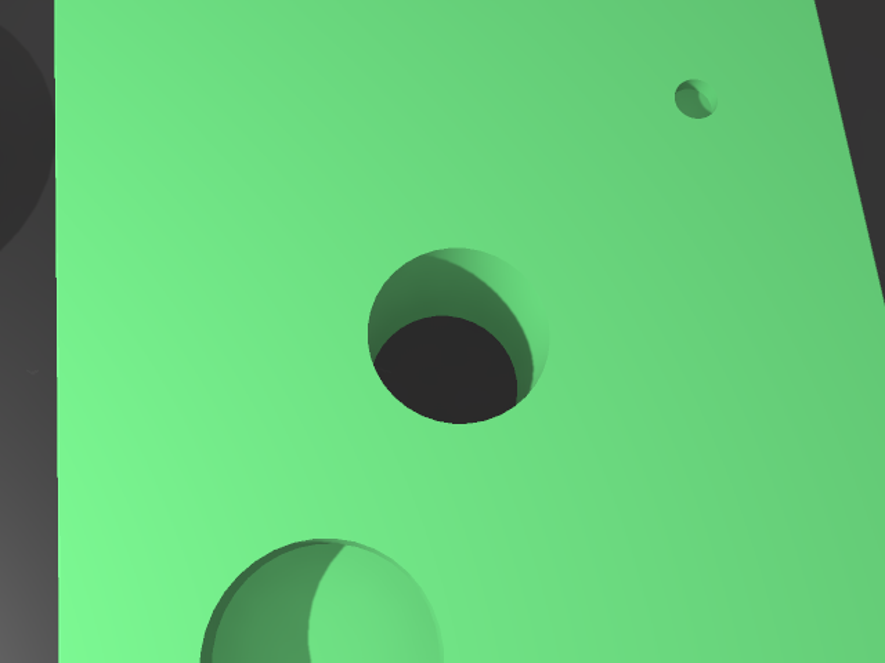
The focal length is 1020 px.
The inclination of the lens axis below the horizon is 74°.
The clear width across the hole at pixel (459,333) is 0.04 meters.
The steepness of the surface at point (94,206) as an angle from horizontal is 0°.
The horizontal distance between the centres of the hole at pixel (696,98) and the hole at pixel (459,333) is 0.09 meters.
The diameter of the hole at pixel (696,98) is 0.01 meters.
